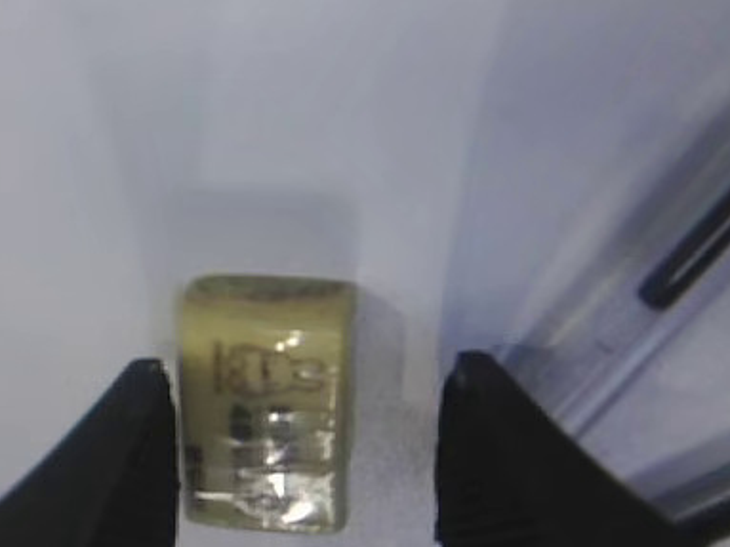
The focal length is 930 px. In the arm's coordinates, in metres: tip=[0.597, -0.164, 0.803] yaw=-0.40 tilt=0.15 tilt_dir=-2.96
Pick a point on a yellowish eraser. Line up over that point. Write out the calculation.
Yellowish eraser: pixel (263, 401)
Going straight down, the gripper lands at: (300, 383)
Error right in the image ≈ -0.004 m
Error up in the image ≈ 0.000 m
Image right, in the arm's axes = (cos(yaw), sin(yaw)) = (cos(-0.40), sin(-0.40)) = (0.921, -0.389)
Image up, in the arm's axes = (-sin(yaw), cos(yaw)) = (0.389, 0.921)
Move = error right · image right + error up · image up = -0.004 · (0.921, -0.389) + 0.000 · (0.389, 0.921) = (-0.004, 0.002) m
Goal = tip + move = (0.597, -0.164) + (-0.004, 0.002) = (0.593, -0.162) m
Distance to move = √((-0.004)² + 0.002²) = 0.004 m
Lined up before the move (within 0.02 m)? 0.004 < 0.02, so yes
